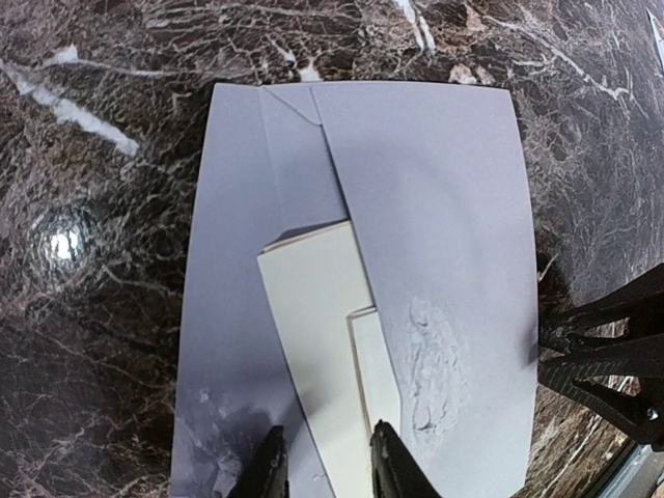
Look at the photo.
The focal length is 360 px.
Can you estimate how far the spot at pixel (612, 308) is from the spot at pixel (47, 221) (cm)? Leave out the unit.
21.7

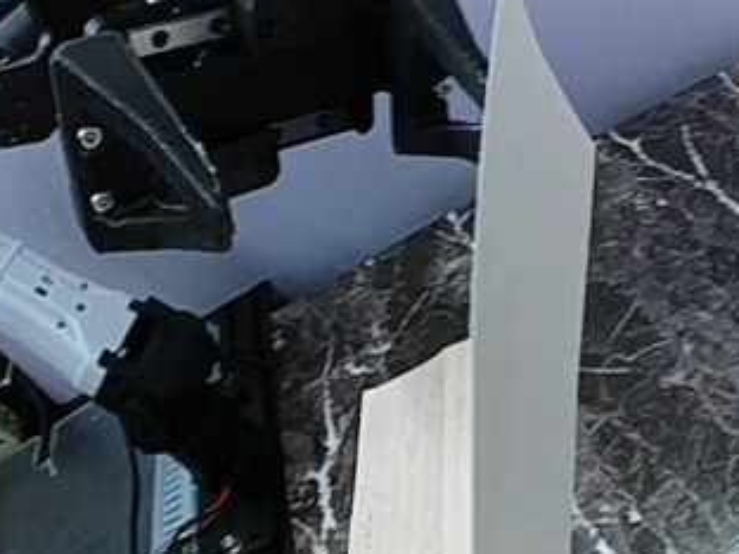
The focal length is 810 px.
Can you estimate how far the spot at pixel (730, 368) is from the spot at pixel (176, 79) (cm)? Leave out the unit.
36.5

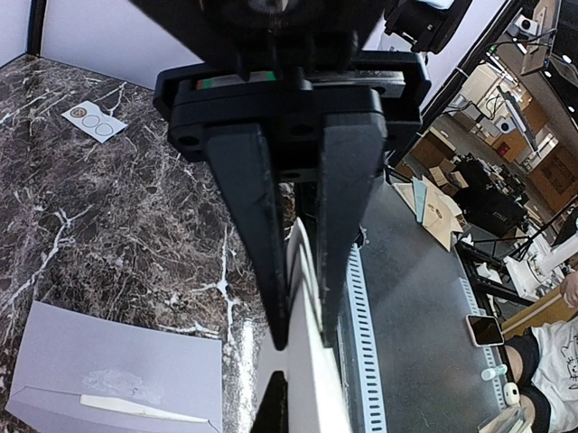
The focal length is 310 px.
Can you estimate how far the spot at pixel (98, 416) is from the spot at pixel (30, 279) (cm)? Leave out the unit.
16.7

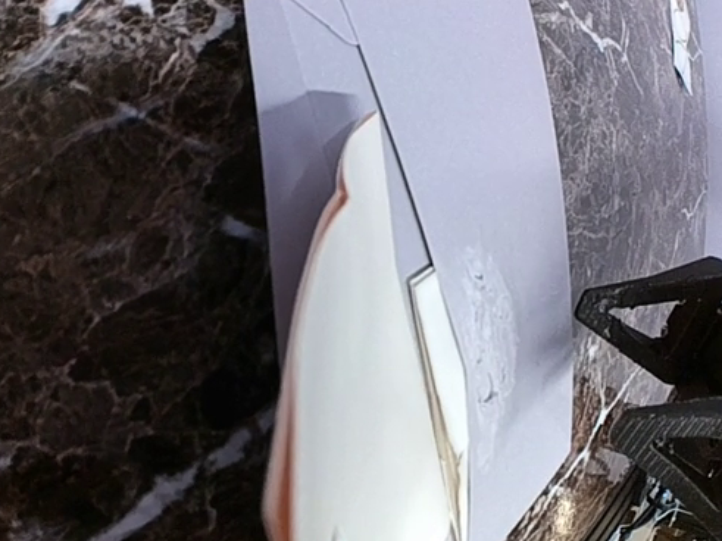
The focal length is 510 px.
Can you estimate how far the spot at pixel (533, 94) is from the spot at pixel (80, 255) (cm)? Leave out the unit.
15.8

